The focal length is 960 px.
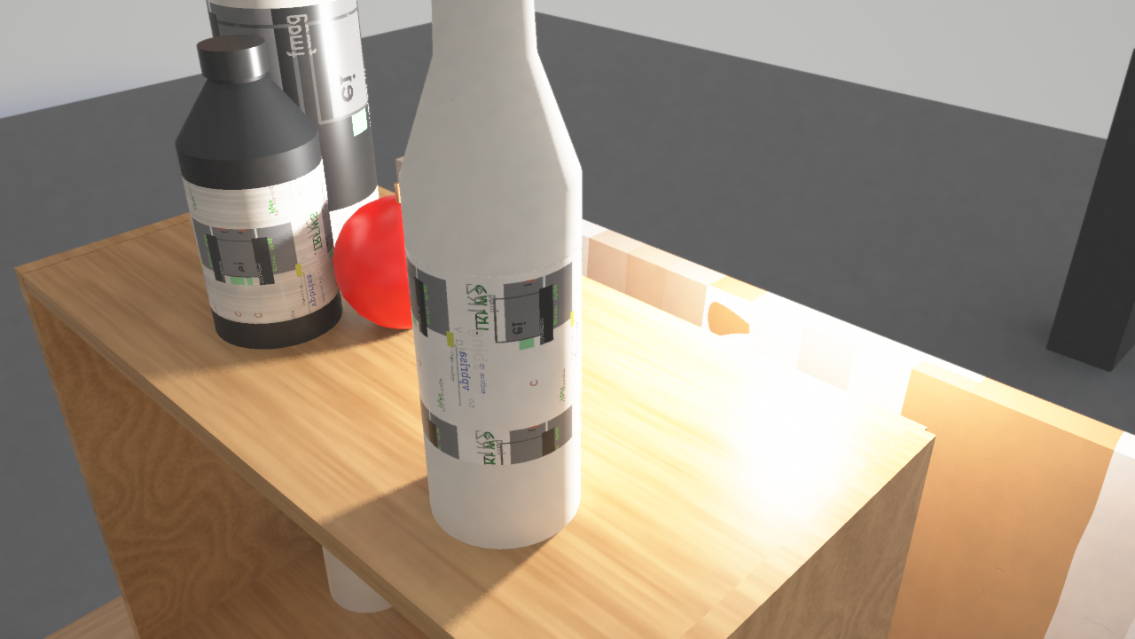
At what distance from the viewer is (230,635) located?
0.720 meters

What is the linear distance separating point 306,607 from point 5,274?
285.0 cm

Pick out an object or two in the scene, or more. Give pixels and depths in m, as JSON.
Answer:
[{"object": "bottle", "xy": [257, 201], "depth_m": 0.443}]

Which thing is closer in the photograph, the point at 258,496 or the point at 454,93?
the point at 454,93

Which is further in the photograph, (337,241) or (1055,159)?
(1055,159)

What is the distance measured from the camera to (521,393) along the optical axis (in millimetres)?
326

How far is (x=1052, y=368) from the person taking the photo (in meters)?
2.587

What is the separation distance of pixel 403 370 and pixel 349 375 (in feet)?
0.084

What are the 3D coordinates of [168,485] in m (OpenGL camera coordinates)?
(-0.280, -0.117, -0.676)

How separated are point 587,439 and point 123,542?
16.30 inches

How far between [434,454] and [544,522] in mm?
49

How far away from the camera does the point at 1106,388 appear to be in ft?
8.222

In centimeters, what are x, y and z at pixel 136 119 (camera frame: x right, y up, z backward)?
(-197.2, 91.4, -439.5)

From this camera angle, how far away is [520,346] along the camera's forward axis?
317 millimetres

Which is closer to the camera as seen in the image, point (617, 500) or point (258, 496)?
point (617, 500)

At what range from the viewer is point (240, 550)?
744 millimetres

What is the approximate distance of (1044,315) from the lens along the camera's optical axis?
2.832 metres

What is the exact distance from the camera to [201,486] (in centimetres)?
69.6
